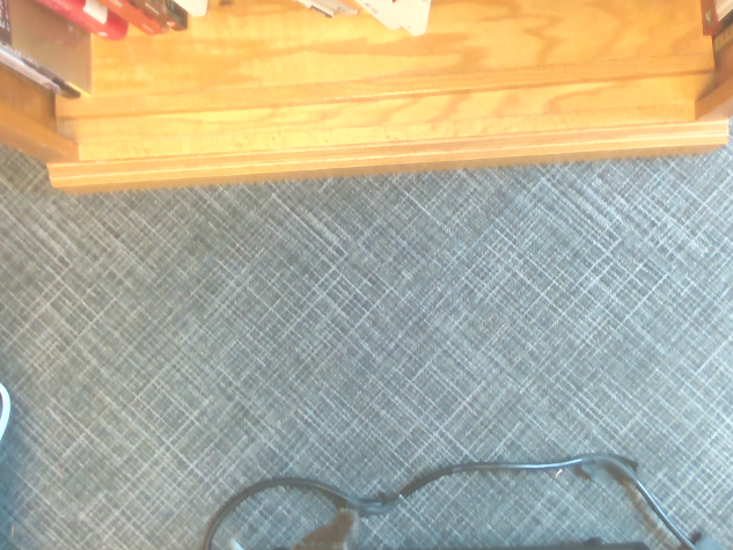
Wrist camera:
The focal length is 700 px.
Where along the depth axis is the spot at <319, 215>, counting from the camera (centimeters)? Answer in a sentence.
Seen from the camera, the spot at <319, 215> lies at a depth of 95 cm.
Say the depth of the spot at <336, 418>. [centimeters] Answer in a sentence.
Looking through the camera, the spot at <336, 418> is about 94 cm away.
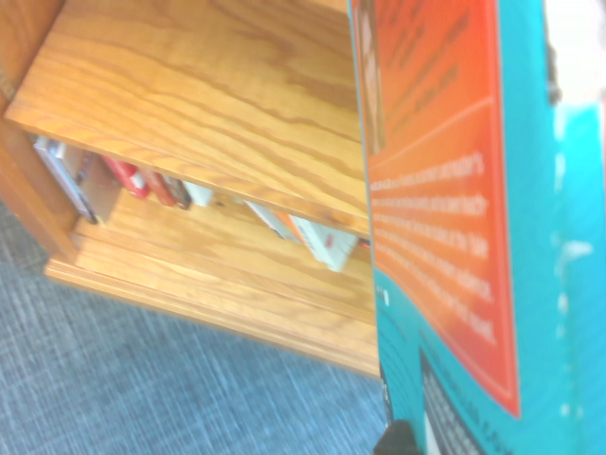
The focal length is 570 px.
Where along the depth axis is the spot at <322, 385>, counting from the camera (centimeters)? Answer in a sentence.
Seen from the camera, the spot at <322, 385> lies at a depth of 106 cm.
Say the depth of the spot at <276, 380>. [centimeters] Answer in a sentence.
Looking through the camera, the spot at <276, 380> is about 105 cm away.
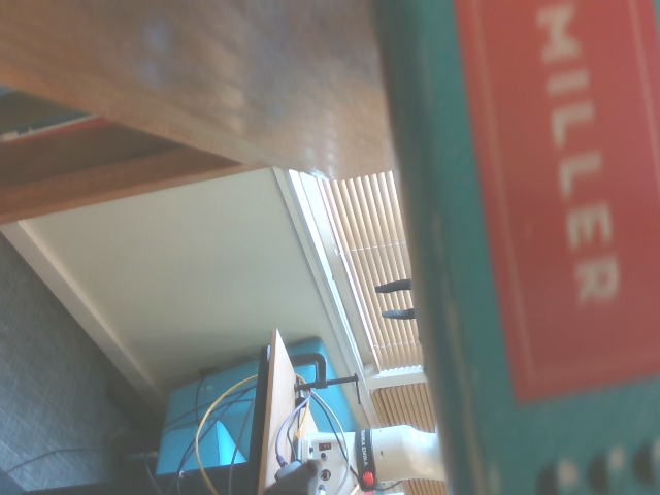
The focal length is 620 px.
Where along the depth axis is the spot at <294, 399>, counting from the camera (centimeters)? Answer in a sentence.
Seen from the camera, the spot at <294, 399> lies at a depth of 153 cm.
